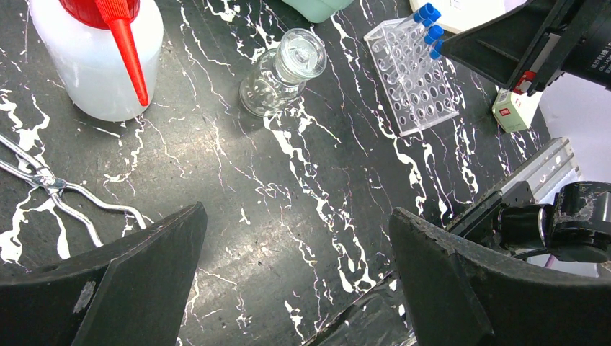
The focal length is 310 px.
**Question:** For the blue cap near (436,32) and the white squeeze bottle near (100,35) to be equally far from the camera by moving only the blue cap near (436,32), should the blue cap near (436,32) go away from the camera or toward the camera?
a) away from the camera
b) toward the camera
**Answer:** b

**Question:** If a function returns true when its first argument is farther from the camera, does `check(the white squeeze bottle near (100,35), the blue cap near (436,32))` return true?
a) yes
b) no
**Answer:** b

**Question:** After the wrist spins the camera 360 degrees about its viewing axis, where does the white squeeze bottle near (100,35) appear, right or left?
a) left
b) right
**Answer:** a

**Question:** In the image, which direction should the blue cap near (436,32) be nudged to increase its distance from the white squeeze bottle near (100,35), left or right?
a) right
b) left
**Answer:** a

